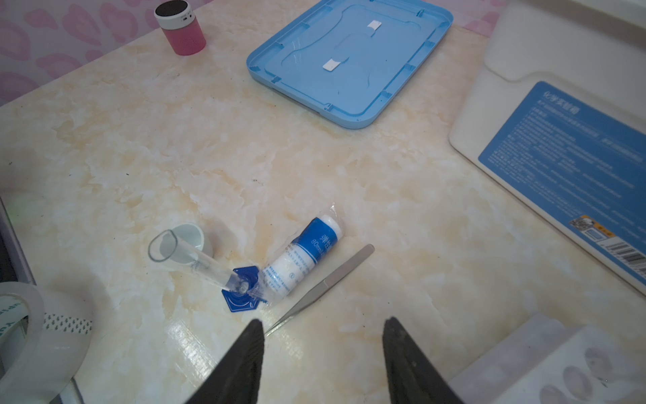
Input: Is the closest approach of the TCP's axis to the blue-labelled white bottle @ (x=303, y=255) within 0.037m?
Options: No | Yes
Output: No
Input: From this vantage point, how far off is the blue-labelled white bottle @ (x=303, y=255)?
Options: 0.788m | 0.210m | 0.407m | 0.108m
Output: 0.210m
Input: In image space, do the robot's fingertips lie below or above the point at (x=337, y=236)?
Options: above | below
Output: below
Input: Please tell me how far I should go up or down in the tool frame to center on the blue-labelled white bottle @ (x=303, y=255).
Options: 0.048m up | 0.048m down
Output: 0.048m down
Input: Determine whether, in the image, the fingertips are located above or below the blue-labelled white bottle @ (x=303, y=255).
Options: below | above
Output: below
